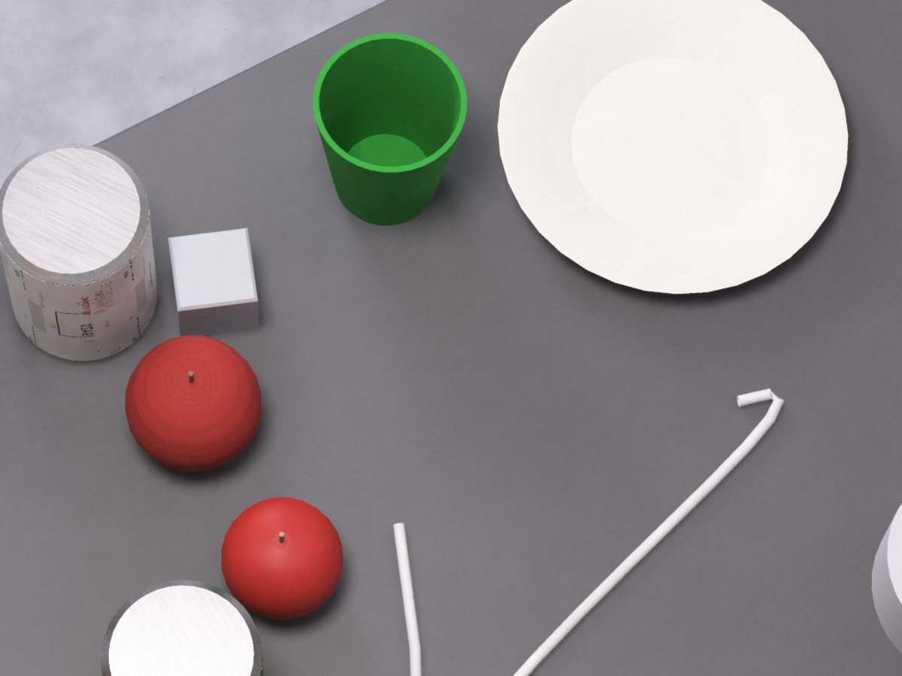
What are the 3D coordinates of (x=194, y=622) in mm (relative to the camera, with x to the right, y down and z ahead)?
(-118, 130, 1532)

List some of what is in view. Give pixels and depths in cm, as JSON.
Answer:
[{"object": "plate", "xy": [673, 140], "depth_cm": 174.9}, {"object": "can", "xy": [78, 251], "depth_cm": 159.7}]

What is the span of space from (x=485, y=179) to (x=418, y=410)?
13.3 centimetres

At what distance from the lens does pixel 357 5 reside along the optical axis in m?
2.588

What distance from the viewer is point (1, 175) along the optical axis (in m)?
2.523

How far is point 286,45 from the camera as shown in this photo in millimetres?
2573

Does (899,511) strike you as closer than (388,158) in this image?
Yes

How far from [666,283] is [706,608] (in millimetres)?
168

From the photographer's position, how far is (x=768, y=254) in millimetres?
1711

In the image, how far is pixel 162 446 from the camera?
1.633 m

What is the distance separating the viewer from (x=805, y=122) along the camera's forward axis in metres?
1.746

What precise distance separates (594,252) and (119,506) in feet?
0.899

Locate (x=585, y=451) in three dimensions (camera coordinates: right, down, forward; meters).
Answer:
(0.068, 0.057, 1.688)

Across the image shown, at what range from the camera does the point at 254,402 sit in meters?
1.642

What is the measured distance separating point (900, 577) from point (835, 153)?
9.46 inches

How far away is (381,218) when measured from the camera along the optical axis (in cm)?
171.6
